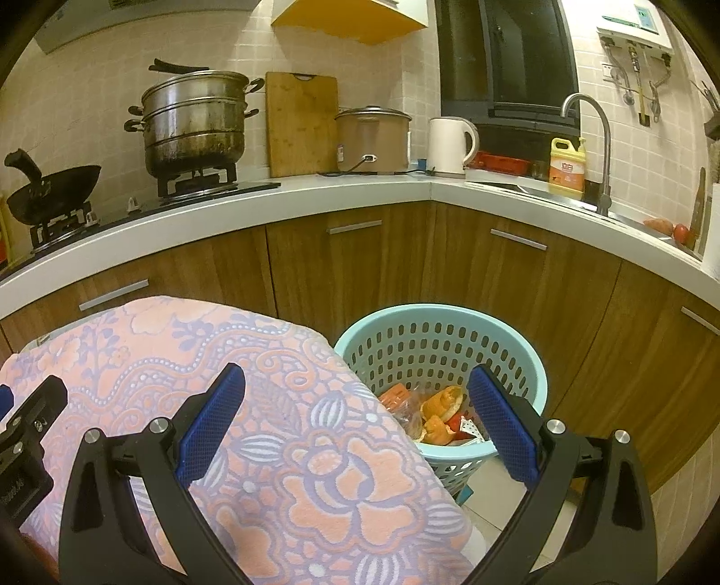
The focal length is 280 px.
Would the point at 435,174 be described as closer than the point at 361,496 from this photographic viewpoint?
No

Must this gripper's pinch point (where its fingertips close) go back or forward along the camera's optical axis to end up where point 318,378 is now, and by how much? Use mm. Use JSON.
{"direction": "forward", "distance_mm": 87}

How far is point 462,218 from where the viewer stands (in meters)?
0.638

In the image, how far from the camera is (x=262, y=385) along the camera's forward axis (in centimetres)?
20.6

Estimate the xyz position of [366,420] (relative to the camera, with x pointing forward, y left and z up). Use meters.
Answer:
(0.183, -0.005, -0.090)

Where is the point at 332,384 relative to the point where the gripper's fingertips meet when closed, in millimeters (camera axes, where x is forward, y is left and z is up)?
(82, 22, -36)

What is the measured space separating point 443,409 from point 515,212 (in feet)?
1.401

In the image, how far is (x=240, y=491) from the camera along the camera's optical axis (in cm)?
12.6

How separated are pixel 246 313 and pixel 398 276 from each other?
510mm

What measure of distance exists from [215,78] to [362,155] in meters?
0.520

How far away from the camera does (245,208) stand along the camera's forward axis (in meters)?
0.414

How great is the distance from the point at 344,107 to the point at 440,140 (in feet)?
1.487

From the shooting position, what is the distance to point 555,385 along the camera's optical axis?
53.5 centimetres

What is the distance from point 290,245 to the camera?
506mm

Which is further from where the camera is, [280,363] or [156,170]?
[156,170]

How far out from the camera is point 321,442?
165 millimetres

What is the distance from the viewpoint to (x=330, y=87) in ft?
2.994

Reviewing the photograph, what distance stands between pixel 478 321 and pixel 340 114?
80.3 centimetres

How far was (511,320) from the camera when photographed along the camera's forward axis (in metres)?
0.607

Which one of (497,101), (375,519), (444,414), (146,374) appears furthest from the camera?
(497,101)

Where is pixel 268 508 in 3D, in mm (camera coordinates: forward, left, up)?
(119, 53, -125)

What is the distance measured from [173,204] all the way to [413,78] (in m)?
1.128

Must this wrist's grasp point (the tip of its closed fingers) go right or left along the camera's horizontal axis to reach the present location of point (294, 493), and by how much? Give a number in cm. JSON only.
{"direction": "left", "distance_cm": 3.9}

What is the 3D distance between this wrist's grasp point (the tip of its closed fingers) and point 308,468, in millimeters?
82

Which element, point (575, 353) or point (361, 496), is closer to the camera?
point (361, 496)

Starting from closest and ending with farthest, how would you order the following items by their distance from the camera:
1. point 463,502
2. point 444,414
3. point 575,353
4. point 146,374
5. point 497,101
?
point 146,374 < point 444,414 < point 575,353 < point 463,502 < point 497,101

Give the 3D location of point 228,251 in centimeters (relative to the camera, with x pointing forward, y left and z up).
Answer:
(43.2, 22.2, 7.1)
